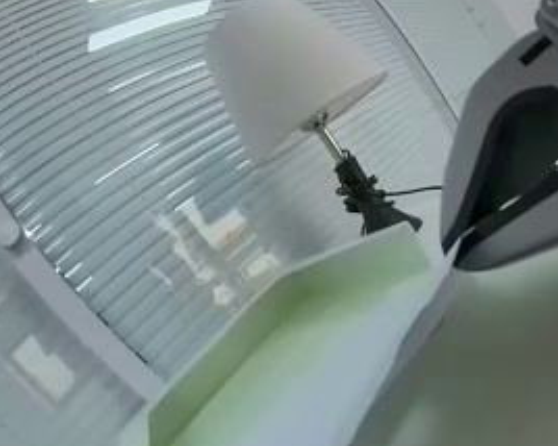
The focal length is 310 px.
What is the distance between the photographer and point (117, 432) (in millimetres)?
317

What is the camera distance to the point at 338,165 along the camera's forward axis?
39.8cm

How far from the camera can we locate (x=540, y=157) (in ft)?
0.437

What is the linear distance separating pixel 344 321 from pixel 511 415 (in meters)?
0.191

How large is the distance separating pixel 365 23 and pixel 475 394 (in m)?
0.887

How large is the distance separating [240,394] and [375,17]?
943mm

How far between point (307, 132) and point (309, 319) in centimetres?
23.8

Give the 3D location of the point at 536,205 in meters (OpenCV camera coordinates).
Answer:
(0.102, -0.013, 0.105)

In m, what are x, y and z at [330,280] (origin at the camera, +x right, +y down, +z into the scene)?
(0.057, 0.064, 0.348)

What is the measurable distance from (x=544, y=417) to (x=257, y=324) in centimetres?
31.6

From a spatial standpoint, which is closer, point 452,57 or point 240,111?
point 240,111

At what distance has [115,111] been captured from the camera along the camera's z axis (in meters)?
0.435

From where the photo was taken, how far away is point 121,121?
1.429 feet

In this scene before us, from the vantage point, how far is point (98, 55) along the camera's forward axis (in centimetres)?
44.3

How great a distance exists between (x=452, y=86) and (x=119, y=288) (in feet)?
3.344

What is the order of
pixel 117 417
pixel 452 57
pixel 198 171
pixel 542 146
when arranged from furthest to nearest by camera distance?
pixel 452 57 → pixel 198 171 → pixel 117 417 → pixel 542 146

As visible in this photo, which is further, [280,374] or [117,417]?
[117,417]

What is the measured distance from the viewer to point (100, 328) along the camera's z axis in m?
0.333

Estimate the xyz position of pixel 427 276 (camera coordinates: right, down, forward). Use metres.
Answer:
(0.131, 0.043, 0.256)

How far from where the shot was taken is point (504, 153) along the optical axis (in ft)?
0.430

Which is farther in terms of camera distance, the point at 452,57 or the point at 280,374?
the point at 452,57

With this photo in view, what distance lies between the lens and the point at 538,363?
4.40 inches

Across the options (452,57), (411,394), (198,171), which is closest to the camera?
(411,394)
